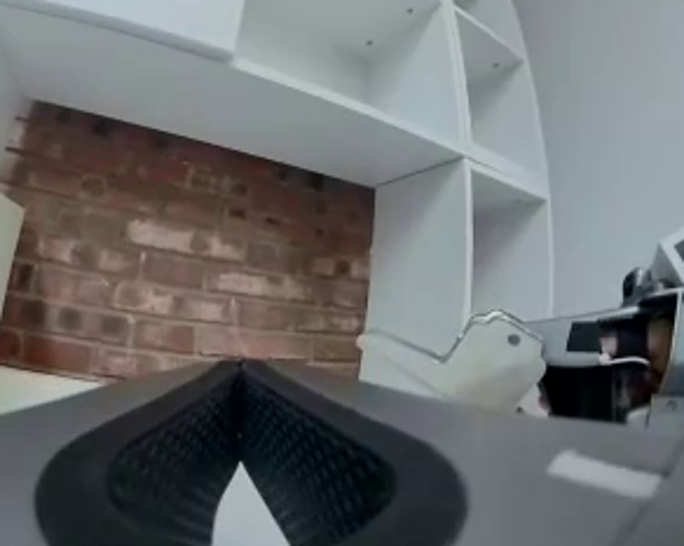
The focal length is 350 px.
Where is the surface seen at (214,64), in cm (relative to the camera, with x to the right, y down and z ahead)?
(-13.2, -22.8, 32.3)

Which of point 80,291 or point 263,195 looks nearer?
point 80,291

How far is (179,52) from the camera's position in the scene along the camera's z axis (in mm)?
298

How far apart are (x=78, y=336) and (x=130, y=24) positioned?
1.630 ft

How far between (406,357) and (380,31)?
701 mm

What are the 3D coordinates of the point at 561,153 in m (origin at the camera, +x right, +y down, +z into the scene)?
(0.704, -0.335, 1.046)

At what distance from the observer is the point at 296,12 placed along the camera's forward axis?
0.601 meters

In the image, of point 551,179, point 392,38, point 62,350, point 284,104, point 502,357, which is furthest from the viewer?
point 551,179

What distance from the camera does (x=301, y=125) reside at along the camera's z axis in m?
0.476

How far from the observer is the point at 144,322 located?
0.557m

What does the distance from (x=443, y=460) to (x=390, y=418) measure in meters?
0.016

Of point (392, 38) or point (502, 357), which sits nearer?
point (502, 357)

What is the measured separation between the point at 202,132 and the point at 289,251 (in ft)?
1.006

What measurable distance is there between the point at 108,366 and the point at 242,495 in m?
0.307

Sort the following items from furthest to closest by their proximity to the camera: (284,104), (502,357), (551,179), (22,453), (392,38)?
(551,179)
(392,38)
(284,104)
(502,357)
(22,453)

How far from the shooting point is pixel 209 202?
2.030 ft

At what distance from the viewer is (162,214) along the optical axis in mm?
567

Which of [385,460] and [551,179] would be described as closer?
[385,460]

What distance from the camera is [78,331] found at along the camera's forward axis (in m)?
0.490

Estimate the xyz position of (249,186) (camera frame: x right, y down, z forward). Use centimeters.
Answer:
(-17.9, -16.9, 66.7)

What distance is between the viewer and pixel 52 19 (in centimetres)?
21.5

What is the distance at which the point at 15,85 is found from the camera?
1.026 feet

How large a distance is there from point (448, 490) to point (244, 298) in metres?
0.642
